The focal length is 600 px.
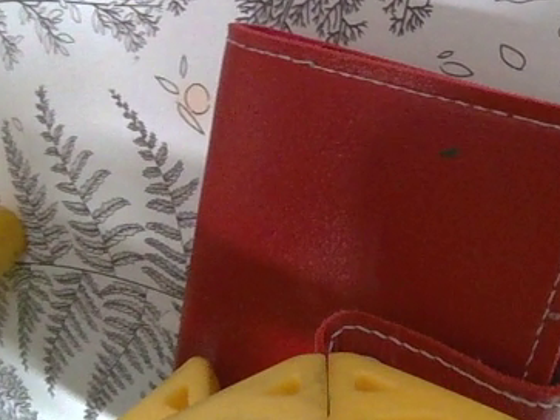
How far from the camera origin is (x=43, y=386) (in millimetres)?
196

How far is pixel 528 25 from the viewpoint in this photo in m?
0.10

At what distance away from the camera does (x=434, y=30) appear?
0.356 ft

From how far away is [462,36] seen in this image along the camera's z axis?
106 mm

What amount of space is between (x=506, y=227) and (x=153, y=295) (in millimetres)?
101

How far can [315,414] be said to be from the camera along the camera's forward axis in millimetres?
74

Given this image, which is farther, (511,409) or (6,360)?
(6,360)

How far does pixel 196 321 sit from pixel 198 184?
1.32 inches

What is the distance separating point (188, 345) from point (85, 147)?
0.07 meters

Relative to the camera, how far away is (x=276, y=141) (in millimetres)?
110

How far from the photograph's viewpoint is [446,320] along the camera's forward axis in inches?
3.74

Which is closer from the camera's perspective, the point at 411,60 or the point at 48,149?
the point at 411,60

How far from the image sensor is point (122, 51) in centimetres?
15.1

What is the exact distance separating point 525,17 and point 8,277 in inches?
6.60

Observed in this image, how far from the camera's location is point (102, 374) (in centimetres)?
17.9

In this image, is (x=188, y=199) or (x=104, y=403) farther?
(x=104, y=403)

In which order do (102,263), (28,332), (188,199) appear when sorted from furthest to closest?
(28,332)
(102,263)
(188,199)

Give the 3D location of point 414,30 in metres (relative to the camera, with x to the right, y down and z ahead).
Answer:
(0.025, -0.034, 0.111)

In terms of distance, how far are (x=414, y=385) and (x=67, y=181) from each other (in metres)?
0.12

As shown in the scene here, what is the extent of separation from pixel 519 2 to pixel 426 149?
0.108ft

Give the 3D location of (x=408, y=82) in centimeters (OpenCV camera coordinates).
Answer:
(2.0, -2.0, 9.4)

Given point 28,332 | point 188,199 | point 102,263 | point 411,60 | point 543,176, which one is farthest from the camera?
point 28,332

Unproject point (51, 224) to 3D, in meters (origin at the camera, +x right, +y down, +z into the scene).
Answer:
(-0.066, 0.004, 0.179)
